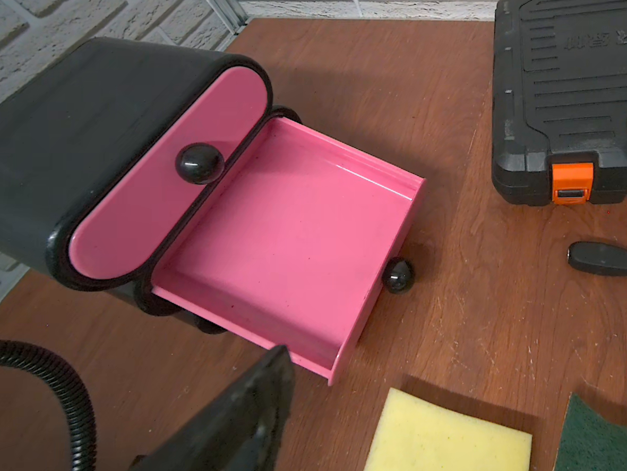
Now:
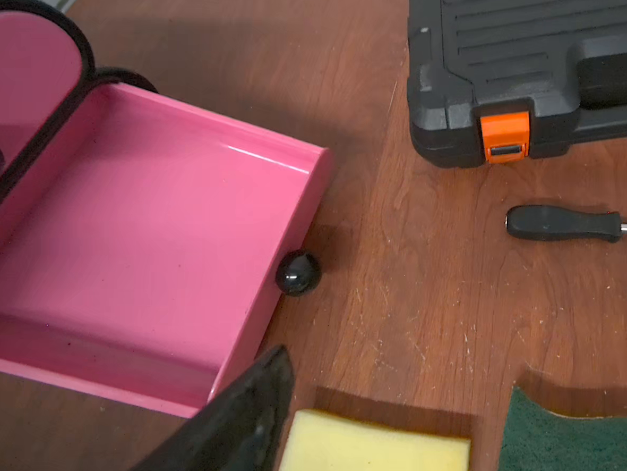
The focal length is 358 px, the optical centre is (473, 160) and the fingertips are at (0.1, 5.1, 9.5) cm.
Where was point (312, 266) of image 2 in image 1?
[409, 271]
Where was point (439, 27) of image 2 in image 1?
[521, 90]
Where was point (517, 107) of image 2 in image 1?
[584, 158]
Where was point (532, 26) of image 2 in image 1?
[598, 94]
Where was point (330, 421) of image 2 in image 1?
[417, 400]
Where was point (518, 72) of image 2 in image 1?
[586, 130]
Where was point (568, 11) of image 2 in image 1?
out of view
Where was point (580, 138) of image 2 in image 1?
out of view
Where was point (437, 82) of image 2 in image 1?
[519, 133]
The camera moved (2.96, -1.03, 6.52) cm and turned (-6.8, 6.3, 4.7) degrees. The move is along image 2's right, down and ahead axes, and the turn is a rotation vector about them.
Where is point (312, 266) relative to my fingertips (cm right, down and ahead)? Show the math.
Match in image 1: (409, 271)
Lens distortion: small
Corrected for the turn = (409, 271) rotated by (6.8, -6.3, -4.7) degrees = (378, 234)
Parallax in x = 378 − 312 = 66 px
Pixels from centre = 378 − 473 = -95 px
Depth = (focal length × move right − pixels from centre × move ahead) / parallax = (358 × 2.96 − (-95) × 6.52) / 66 = (1059.68 − (-619.4)) / 66 = 1679.08 / 66 = 25.4 cm
Right of the camera ≈ -11.4 cm
Down from the camera ≈ 7.1 cm
Offset = (right, down, depth) − fingertips = (-11.4, 7.1, 25.4) − (0.1, 5.1, 9.5) = (-11.5, 2.0, 15.9) cm
Between the fingers? no
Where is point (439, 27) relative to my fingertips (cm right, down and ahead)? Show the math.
Match in image 1: (521, 90)
Lens distortion: small
Corrected for the turn = (521, 90) rotated by (6.8, -6.3, -4.7) degrees = (474, 43)
Parallax in x = 474 − 439 = 35 px
Pixels from centre = 474 − 473 = 1 px
Depth = (focal length × move right − pixels from centre × move ahead) / parallax = (358 × 2.96 − 1 × 6.52) / 35 = (1059.68 − 6.52) / 35 = 1053.16 / 35 = 30.1 cm
Right of the camera ≈ -2.8 cm
Down from the camera ≈ -10.4 cm
Offset = (right, down, depth) − fingertips = (-2.8, -10.4, 30.1) − (0.1, 5.1, 9.5) = (-2.9, -15.5, 20.6) cm
Between the fingers? no
